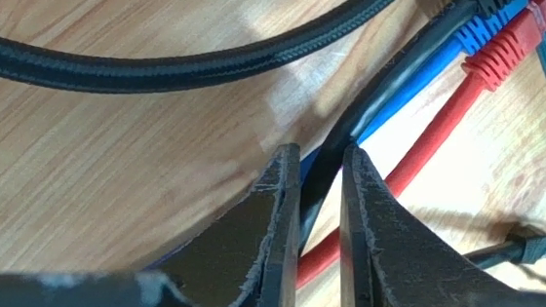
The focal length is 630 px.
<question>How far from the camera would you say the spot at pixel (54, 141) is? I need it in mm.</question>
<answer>Estimated at 123 mm.</answer>
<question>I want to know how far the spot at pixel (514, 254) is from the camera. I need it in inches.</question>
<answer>Depth: 9.3 in.</answer>
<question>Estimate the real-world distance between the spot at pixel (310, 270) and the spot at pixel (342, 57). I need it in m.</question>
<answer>About 0.059 m, straight-line.</answer>
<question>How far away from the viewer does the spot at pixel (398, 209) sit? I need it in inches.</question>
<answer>Looks like 4.1 in.</answer>
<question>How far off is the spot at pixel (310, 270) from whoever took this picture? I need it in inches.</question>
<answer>Around 6.9 in.</answer>
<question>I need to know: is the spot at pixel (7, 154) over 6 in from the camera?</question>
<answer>Nope</answer>
